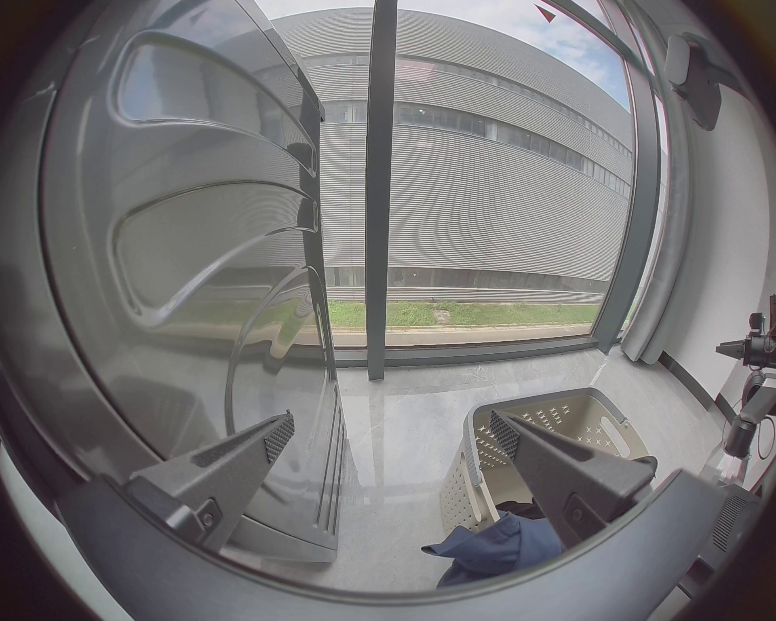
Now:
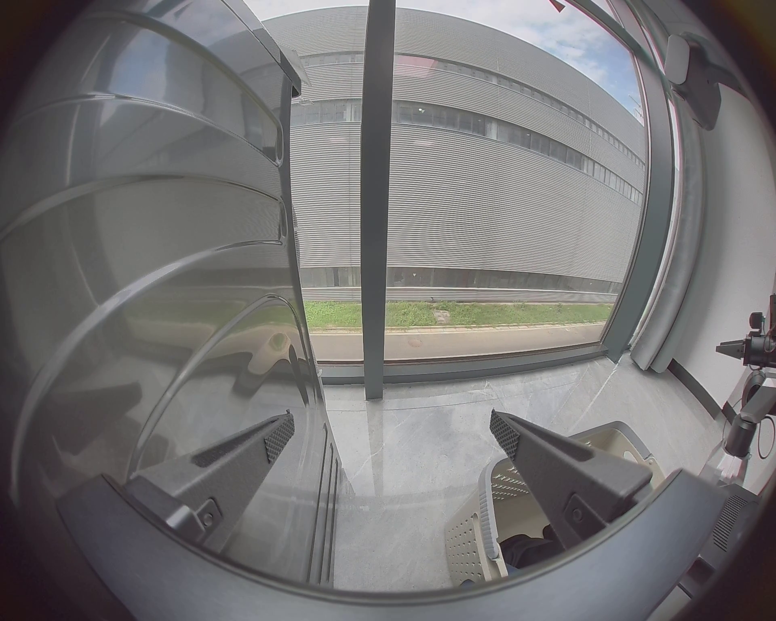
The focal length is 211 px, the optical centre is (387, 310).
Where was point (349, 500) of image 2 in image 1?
[353, 466]
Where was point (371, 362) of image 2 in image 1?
[373, 349]
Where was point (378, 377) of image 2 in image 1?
[380, 358]
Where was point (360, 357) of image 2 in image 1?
[364, 343]
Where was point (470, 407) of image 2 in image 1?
[463, 388]
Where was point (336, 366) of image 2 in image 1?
[341, 350]
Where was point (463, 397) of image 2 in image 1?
[457, 379]
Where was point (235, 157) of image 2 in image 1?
[295, 174]
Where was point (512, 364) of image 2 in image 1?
[503, 351]
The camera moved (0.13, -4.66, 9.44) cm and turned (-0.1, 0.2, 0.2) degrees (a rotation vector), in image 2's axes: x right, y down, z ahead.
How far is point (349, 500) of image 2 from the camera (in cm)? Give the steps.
In image 1: (353, 466)
Lens distortion: too large to triangulate
Depth ~ 43.3 cm
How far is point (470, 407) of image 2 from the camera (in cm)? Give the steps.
In image 1: (463, 388)
Lens distortion: too large to triangulate
Depth ~ 72.0 cm
